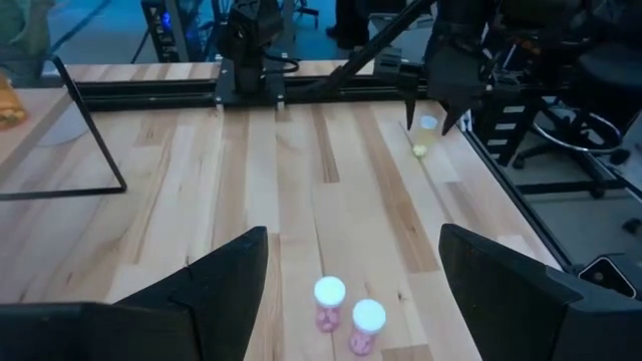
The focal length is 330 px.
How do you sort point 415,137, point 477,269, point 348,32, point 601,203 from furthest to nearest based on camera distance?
point 348,32 > point 601,203 > point 415,137 > point 477,269

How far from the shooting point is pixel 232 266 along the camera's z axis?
7.5 cm

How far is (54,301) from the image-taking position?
318mm

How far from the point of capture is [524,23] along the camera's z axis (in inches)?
12.89

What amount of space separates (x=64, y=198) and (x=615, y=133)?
2.553 meters

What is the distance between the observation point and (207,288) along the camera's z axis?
0.065 m

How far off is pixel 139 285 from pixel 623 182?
233.9 centimetres

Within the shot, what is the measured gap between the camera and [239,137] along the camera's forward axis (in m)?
0.525

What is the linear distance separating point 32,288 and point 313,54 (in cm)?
279.5

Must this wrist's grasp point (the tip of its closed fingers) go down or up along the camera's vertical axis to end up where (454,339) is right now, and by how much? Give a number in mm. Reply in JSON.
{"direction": "down", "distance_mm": 128}

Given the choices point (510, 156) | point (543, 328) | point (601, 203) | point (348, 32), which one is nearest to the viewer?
point (543, 328)

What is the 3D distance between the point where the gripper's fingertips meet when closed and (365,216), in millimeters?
309

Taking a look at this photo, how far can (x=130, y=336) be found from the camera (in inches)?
1.68

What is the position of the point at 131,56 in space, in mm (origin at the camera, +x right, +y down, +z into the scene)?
(-1574, -1042, 2633)

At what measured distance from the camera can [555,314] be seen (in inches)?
2.36

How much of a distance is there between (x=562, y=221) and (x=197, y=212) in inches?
68.10

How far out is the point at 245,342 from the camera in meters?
0.085

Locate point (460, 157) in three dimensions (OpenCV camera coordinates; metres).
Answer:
(0.215, -0.041, 0.510)

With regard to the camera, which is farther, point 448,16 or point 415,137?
point 415,137

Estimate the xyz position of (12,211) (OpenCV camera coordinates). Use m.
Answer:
(-0.385, 0.034, 0.397)

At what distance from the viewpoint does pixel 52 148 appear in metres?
0.488

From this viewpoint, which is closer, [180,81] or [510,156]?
[180,81]

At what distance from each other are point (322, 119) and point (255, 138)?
125 millimetres

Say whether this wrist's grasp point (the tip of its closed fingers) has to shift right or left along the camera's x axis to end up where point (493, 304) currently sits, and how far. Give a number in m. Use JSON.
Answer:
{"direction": "right", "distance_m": 0.031}

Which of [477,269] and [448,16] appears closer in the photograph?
[477,269]

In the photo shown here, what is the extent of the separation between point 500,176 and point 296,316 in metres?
0.359

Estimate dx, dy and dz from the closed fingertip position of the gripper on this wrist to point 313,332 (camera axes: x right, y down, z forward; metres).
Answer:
(-0.020, 0.122, 0.197)
